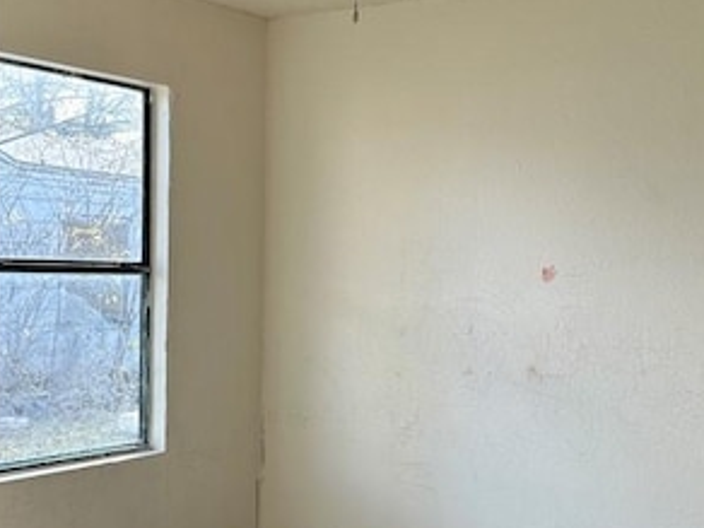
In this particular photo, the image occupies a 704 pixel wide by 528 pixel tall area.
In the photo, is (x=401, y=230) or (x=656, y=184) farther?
(x=401, y=230)

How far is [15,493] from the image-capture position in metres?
3.55

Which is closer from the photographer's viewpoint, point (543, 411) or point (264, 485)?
point (543, 411)

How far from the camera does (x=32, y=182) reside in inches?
144

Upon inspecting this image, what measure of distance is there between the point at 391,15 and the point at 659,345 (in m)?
1.79

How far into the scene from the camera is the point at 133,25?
400 centimetres

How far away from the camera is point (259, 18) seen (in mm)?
4550

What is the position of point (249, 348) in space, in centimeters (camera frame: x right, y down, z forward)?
(-48, 40, 455)

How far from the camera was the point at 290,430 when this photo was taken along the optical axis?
4.53 m

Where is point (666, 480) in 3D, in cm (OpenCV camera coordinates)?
(116, 80, 351)

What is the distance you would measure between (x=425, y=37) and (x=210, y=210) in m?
1.19

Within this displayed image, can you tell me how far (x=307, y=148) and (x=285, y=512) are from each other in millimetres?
1709

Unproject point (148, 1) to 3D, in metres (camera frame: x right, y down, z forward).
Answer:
(-0.83, -1.06, 4.05)

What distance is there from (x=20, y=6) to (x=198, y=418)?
72.4 inches

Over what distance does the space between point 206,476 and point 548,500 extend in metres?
1.54

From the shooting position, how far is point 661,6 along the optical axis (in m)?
3.54

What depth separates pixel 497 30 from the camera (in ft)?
12.8

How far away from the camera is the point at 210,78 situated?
4337mm

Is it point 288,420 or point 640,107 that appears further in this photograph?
point 288,420

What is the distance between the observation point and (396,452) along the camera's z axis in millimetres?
4200

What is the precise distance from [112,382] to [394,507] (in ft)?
4.35
